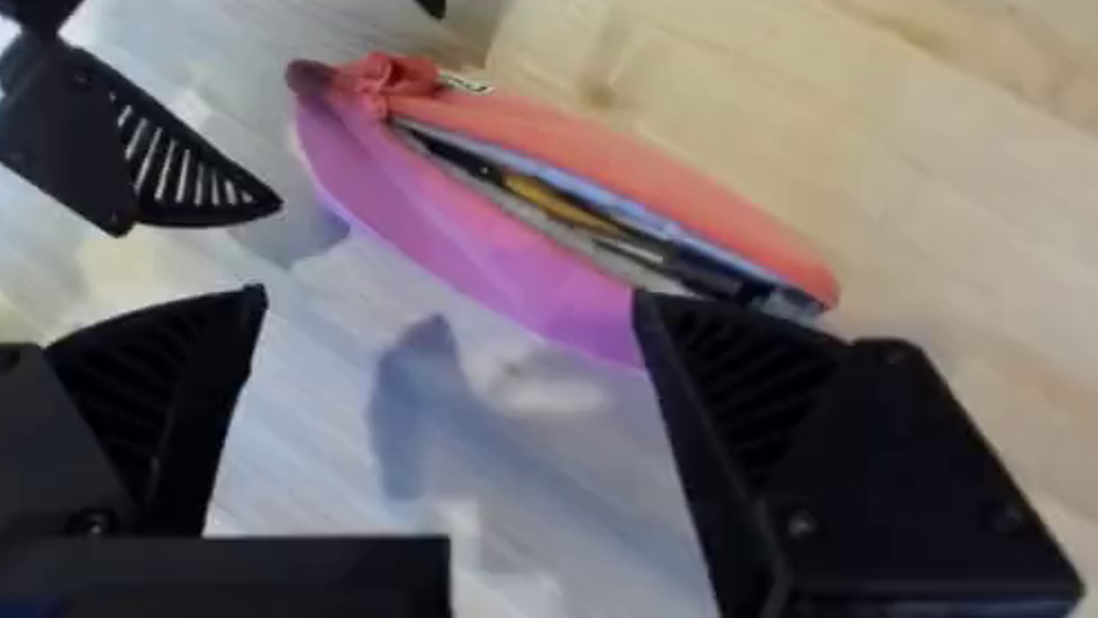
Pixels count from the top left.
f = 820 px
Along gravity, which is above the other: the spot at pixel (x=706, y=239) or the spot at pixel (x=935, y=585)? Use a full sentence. Of the spot at pixel (x=706, y=239) and the spot at pixel (x=935, y=585), the spot at pixel (x=935, y=585) is higher.
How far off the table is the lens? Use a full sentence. The camera is 37.4 centimeters above the table.
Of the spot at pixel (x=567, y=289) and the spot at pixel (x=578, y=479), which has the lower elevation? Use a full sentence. Of the spot at pixel (x=567, y=289) and the spot at pixel (x=578, y=479), the spot at pixel (x=578, y=479) is lower.
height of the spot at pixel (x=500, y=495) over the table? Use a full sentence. The spot at pixel (x=500, y=495) is 0.0 centimeters above the table.
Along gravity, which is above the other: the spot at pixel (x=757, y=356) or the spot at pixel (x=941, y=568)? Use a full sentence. Of the spot at pixel (x=757, y=356) and the spot at pixel (x=941, y=568), the spot at pixel (x=941, y=568) is higher.
